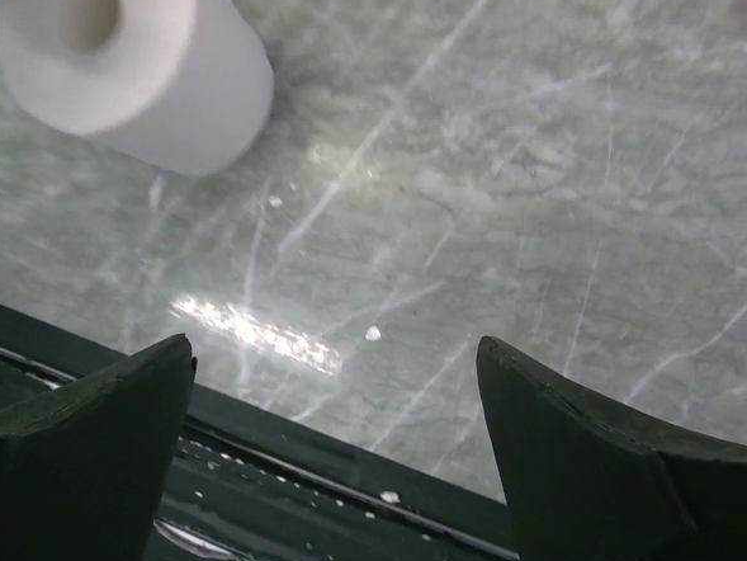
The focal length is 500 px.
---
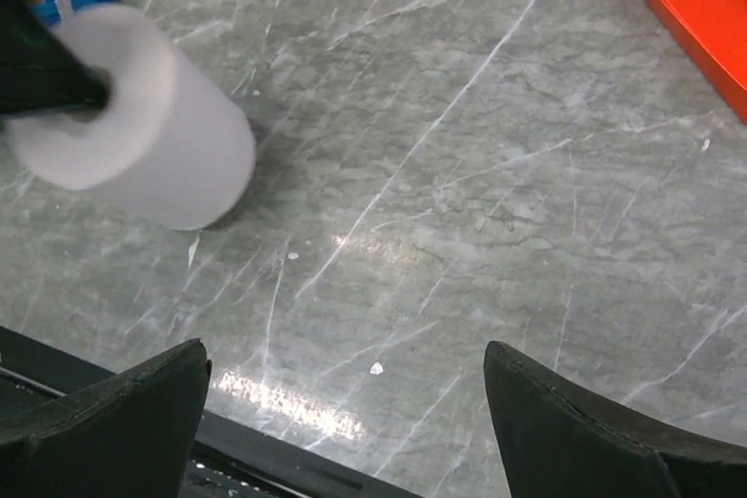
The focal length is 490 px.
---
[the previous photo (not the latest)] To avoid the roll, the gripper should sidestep right.
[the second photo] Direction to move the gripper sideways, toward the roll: left.
